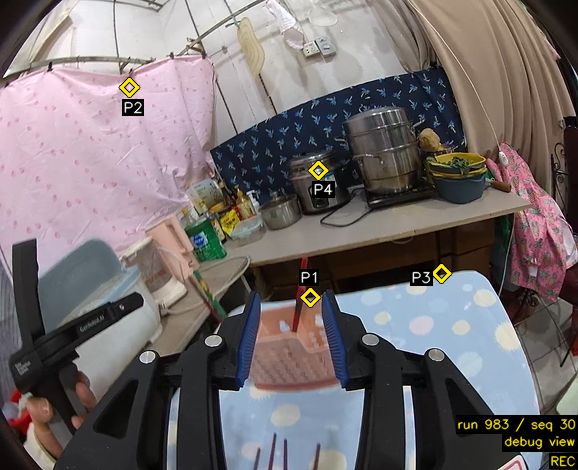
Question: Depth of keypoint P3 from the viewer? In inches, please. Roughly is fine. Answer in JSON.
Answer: {"estimate_in": 30}

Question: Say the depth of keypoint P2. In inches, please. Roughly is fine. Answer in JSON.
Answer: {"estimate_in": 28}

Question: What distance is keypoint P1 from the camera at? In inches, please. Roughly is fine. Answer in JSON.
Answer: {"estimate_in": 37}

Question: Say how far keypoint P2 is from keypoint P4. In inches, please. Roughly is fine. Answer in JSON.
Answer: {"estimate_in": 43}

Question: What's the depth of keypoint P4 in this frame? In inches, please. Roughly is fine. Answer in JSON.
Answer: {"estimate_in": 36}

